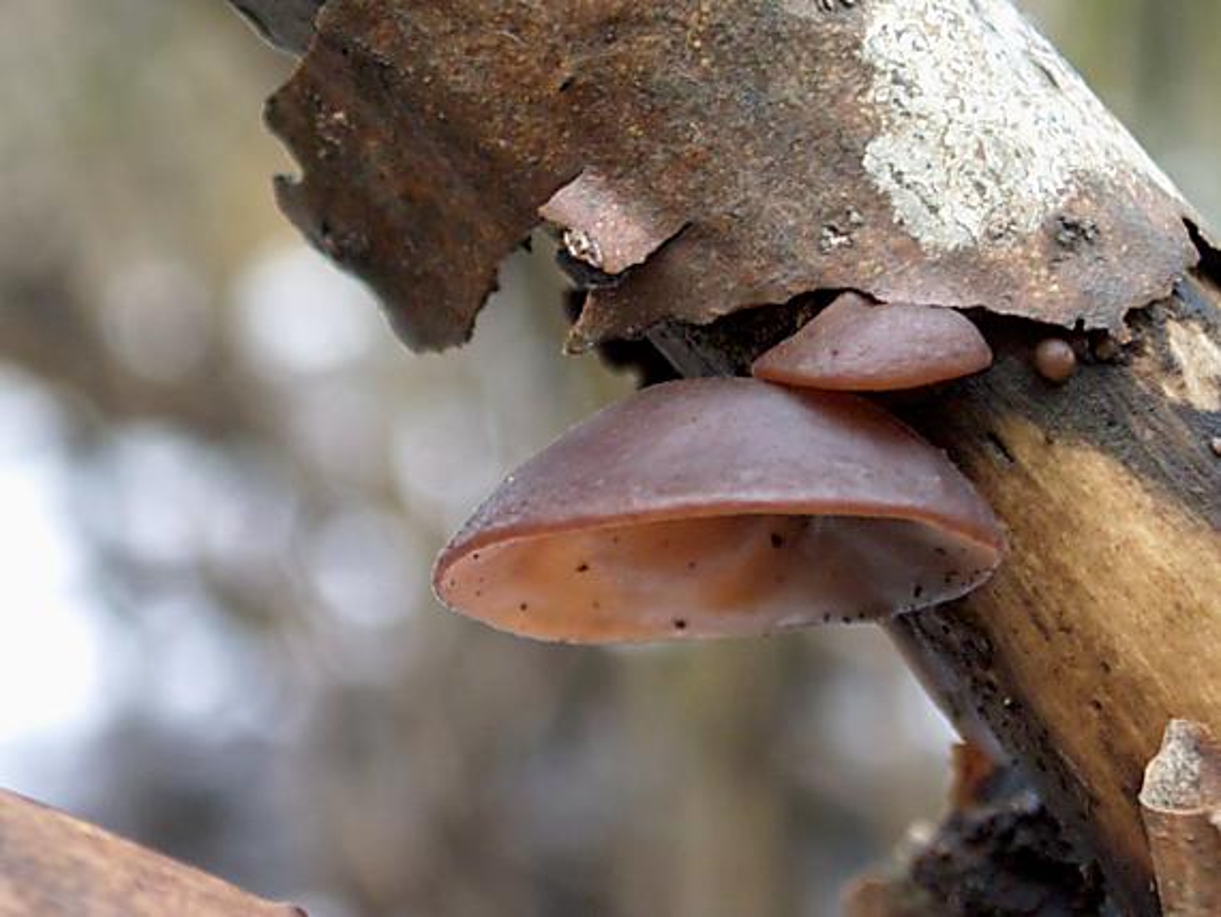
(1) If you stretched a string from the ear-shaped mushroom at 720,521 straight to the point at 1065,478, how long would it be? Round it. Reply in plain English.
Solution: Straight line: 3 centimeters.
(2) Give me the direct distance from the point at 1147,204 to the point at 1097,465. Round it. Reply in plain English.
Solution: Around 2 centimeters, point to point.
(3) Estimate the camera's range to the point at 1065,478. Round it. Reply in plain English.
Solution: Around 18 centimeters.
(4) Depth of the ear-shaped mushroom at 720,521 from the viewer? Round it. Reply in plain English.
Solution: The ear-shaped mushroom at 720,521 sits about 19 centimeters away.
